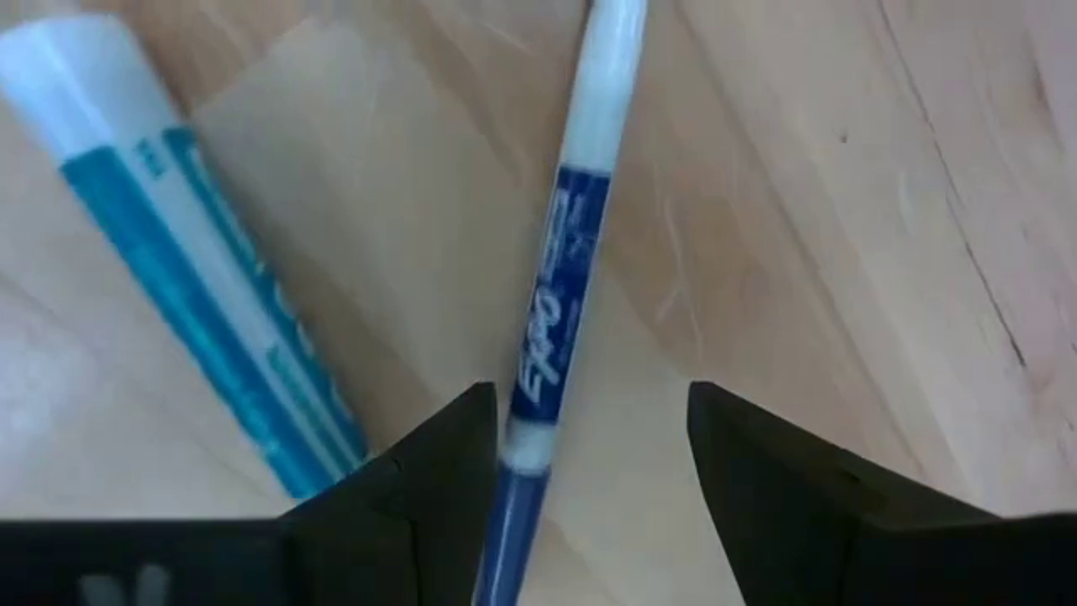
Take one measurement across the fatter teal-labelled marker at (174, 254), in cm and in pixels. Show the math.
Physical span ≈ 1.7 cm
Edges: (138, 280), (233, 213)
Apparent span = √((233 − 138)² + (280 − 213)²) = 116 px
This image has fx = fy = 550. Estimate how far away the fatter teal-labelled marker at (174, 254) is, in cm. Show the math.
Distance from the camera = focal length × physical span ÷ apparent span = 550 × 1.7 ÷ 116 = 8.1 cm
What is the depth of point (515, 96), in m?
0.095
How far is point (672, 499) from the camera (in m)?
0.126
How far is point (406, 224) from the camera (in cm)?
10.0
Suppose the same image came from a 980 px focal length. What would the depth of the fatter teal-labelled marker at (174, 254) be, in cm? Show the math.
Distance from the camera = focal length × physical span ÷ apparent span = 980 × 1.7 ÷ 116 = 14.4 cm
